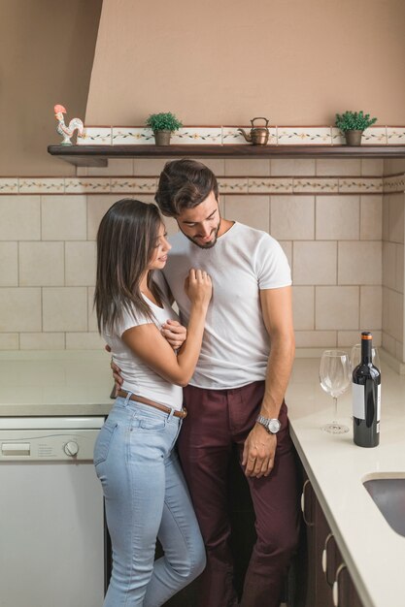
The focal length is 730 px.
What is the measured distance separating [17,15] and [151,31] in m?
0.68

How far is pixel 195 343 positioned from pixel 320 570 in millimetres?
691

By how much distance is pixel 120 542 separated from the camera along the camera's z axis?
204 cm

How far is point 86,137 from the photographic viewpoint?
2.63 m

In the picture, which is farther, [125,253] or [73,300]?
[73,300]

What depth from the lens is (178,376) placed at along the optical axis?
2.00 m

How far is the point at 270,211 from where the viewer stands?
303 cm

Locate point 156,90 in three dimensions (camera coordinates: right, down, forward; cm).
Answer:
(-16, -76, 262)

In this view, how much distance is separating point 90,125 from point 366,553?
186 centimetres

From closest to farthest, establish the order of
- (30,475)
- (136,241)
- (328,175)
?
(136,241), (30,475), (328,175)

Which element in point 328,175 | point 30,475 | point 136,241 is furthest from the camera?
point 328,175

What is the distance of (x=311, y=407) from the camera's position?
2.28 m

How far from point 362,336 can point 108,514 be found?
869 millimetres

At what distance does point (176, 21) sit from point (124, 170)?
64cm

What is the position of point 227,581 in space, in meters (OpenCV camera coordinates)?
(0.08, 0.87, 2.29)

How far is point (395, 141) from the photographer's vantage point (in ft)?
8.55

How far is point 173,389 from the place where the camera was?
2098mm

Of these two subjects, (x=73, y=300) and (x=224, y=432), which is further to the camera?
(x=73, y=300)

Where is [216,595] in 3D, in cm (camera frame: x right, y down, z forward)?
(4, 91, 227)

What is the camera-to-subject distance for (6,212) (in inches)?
120

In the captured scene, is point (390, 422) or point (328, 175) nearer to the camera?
point (390, 422)

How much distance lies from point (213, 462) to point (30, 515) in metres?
0.66

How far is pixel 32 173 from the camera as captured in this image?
3025mm
